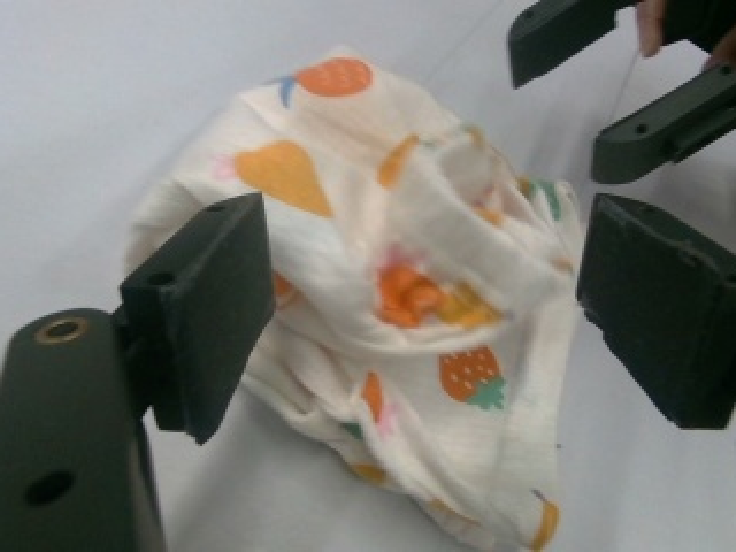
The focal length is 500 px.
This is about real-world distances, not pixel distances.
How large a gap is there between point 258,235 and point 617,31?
341 mm

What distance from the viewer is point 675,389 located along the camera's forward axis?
0.264 ft

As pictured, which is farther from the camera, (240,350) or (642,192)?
(642,192)

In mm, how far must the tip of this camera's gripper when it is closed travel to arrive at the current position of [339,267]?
17

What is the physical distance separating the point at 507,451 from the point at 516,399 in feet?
0.07

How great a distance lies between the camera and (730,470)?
0.583 ft

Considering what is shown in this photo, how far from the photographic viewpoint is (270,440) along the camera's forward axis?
0.457 feet

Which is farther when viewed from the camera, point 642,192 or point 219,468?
point 642,192

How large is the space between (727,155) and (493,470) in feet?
0.91

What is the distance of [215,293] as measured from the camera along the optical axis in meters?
0.08

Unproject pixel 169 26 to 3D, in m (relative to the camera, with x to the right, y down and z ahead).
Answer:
(-0.082, -0.103, 0.208)

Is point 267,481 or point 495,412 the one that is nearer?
point 267,481

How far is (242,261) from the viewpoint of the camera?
9.4cm

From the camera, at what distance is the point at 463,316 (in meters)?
0.14

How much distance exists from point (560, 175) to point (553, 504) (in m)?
0.16

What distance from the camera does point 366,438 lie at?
126 mm

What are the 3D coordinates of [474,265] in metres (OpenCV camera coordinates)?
(0.030, -0.003, 0.139)

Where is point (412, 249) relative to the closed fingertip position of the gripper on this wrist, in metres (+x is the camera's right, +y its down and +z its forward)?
(0.003, -0.003, 0.032)

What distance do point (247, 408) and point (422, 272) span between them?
0.06 metres

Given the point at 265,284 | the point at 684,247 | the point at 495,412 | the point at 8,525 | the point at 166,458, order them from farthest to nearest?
1. the point at 495,412
2. the point at 166,458
3. the point at 265,284
4. the point at 684,247
5. the point at 8,525

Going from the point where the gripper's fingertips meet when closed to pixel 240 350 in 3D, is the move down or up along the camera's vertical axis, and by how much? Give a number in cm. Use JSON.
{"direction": "down", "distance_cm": 1.9}

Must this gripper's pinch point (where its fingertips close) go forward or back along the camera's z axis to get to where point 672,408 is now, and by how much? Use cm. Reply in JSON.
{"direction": "back", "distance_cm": 2.6}

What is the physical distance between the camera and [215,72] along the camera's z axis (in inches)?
7.97

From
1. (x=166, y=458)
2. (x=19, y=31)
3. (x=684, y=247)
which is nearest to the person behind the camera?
(x=684, y=247)

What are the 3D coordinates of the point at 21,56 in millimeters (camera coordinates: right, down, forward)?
(-121, -77, 179)

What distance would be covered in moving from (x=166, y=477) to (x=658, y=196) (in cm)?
25.5

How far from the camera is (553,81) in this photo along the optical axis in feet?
0.91
